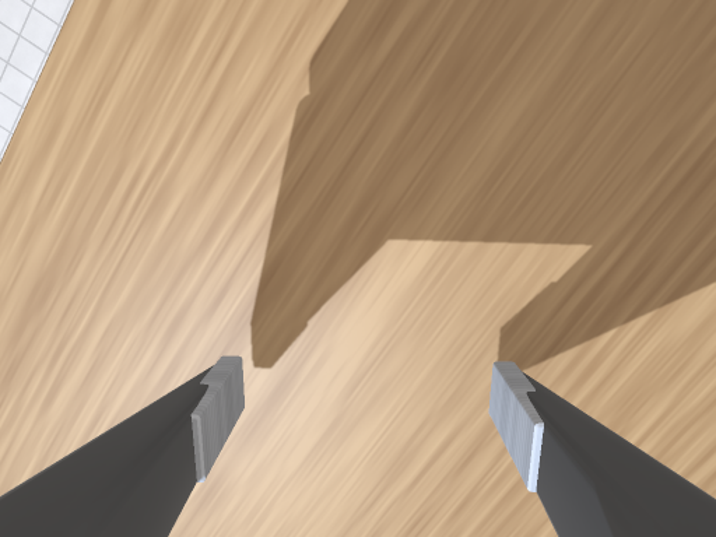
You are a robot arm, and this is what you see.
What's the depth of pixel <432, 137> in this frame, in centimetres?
Around 10.9 centimetres.
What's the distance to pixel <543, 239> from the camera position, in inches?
Around 4.4 inches.
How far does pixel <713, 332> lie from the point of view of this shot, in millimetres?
Somewhere near 115 millimetres.
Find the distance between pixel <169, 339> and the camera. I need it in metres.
Maybe 0.124 metres.
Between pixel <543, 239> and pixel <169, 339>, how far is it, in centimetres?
About 11.2 centimetres, straight-line.
